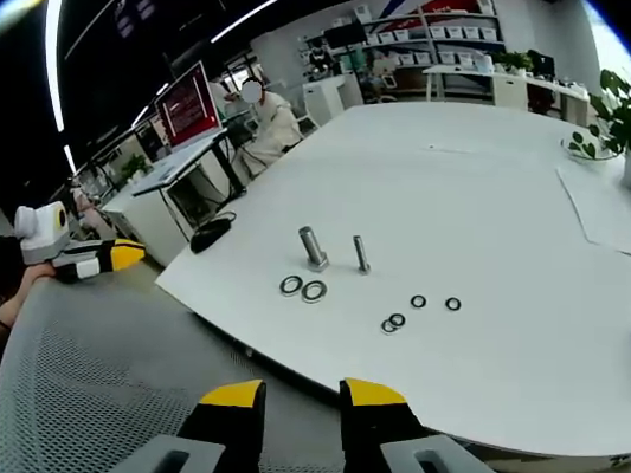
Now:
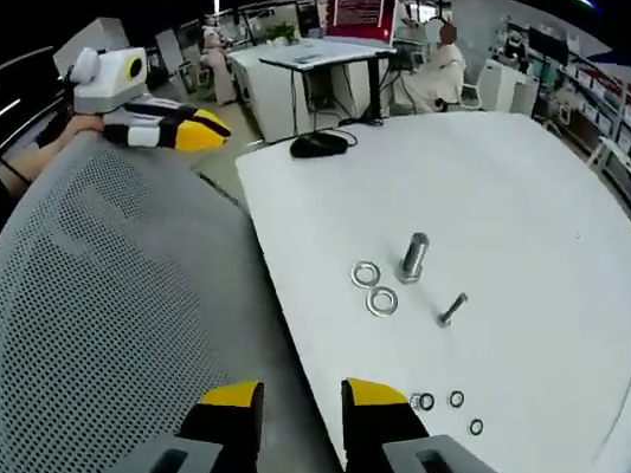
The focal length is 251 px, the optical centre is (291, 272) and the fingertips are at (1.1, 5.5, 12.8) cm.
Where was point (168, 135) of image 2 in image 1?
[105, 261]
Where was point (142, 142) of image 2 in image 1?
[88, 273]
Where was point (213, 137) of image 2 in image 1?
[137, 252]
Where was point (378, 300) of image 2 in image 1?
[310, 293]
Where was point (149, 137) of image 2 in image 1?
[92, 267]
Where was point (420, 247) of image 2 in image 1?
[309, 236]
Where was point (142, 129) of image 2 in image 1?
[85, 262]
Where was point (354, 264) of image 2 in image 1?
[279, 285]
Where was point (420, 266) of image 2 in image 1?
[322, 252]
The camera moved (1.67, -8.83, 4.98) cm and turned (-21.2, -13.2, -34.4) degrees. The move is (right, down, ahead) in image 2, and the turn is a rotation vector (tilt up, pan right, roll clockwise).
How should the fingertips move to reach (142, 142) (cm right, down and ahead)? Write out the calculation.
Match in image 1: (88, 273)
Lens distortion: too large to triangulate
Depth by eye ≈ 19.1 cm
Right of the camera ≈ -14.8 cm
Down from the camera ≈ -13.0 cm
From the fingertips = (right, down, depth) − fingertips = (-14.8, -13.0, 19.1) − (1.1, 5.5, 12.8) = (-15.9, -18.5, 6.3) cm
Is that point where the fingertips would close? no
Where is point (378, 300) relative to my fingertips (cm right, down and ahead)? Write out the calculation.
Match in image 1: (310, 293)
Lens distortion: small
Without the rotation = (310, 293) rotated by (21.2, 13.2, 34.4) degrees = (381, 228)
Disparity in y = 228 − 300 = -72 px
Pixels from centre = 228 − 272 = -44 px
Depth = (focal length × move down − pixels from centre × move ahead) / disparity = (251 × (-8.83) − (-44) × 4.98) / (-72) = (-2216.33 − (-219.12)) / (-72) = -1997.21 / (-72) = 27.7 cm
Right of the camera ≈ 10.2 cm
Down from the camera ≈ 3.2 cm
From the fingertips = (right, down, depth) − fingertips = (10.2, 3.2, 27.7) − (1.1, 5.5, 12.8) = (9.1, -2.3, 14.9) cm
Is that point where the fingertips would close? no
